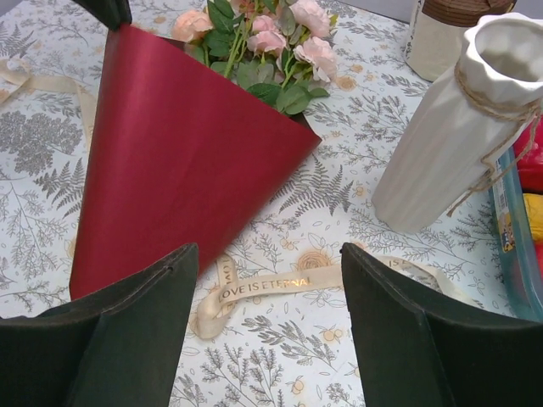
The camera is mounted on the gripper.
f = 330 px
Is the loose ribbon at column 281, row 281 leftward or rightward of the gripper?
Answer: It's right for the loose ribbon at column 281, row 281.
